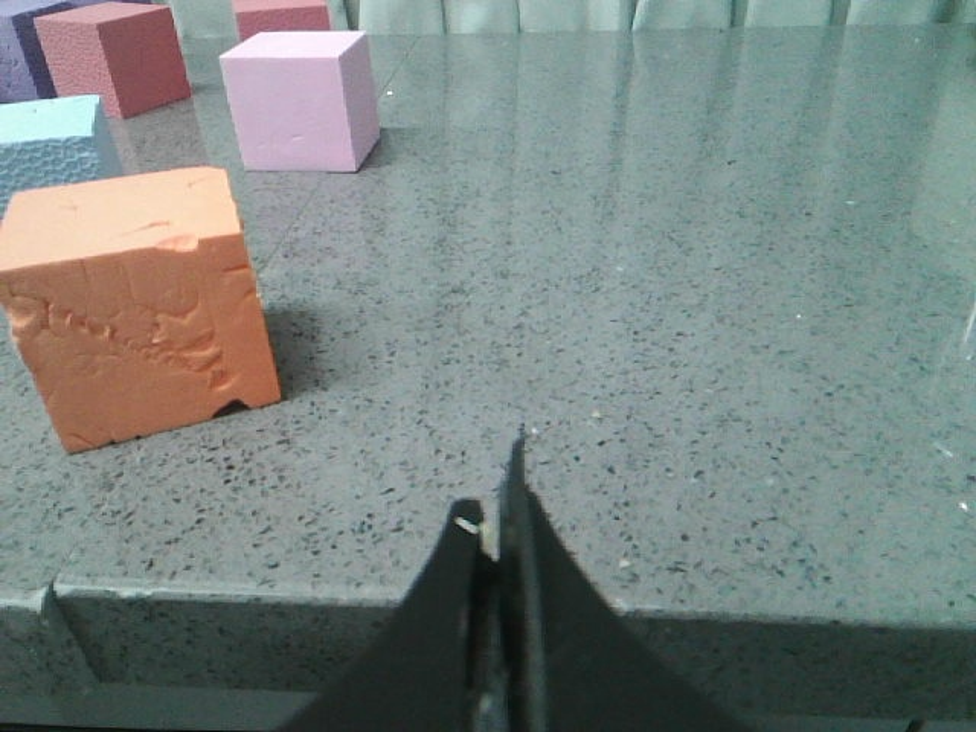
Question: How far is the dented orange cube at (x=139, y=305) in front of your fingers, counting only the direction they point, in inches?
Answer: Roughly 3.9 inches ahead of the tips.

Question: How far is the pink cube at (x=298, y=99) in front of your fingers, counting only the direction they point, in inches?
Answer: Roughly 12.3 inches ahead of the tips.

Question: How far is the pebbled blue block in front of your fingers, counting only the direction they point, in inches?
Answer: Roughly 7.7 inches ahead of the tips.

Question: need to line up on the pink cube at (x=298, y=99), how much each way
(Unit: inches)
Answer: Move 4.0 inches left and 2.1 inches up to align with the pink cube at (x=298, y=99).

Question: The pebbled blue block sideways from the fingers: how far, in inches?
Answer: Probably 6.5 inches left.

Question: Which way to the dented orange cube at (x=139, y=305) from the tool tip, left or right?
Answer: Left, that's it.

